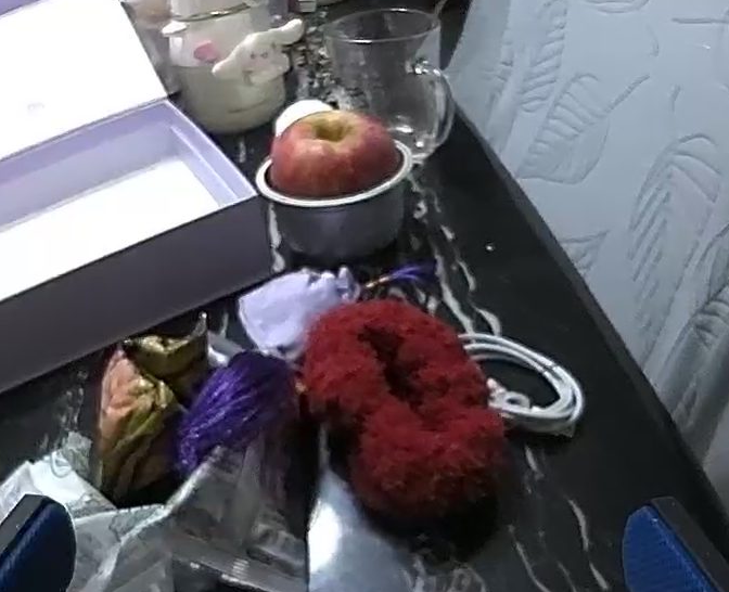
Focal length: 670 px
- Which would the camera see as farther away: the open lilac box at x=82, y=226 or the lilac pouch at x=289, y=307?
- The open lilac box, I'd say.
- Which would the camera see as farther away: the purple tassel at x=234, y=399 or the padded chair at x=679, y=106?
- The padded chair, I'd say.
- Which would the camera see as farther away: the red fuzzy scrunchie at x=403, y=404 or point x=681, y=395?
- Point x=681, y=395, I'd say.
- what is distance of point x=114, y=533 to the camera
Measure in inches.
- 9.2 inches from the camera.
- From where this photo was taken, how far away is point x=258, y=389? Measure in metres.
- Somewhere near 0.276 metres.
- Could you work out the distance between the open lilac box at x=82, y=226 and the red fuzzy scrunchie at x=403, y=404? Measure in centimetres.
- Somewhere around 34.8 centimetres.
